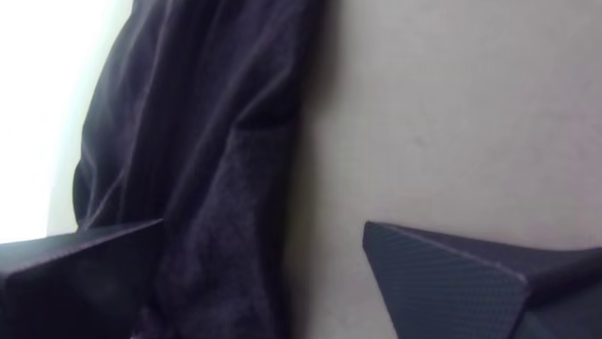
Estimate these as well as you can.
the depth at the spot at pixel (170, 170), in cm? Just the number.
18.3

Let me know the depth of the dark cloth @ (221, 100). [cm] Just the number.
16.2

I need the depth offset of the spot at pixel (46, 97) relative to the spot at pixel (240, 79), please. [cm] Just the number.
29.9

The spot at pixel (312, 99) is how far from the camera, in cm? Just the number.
14.2

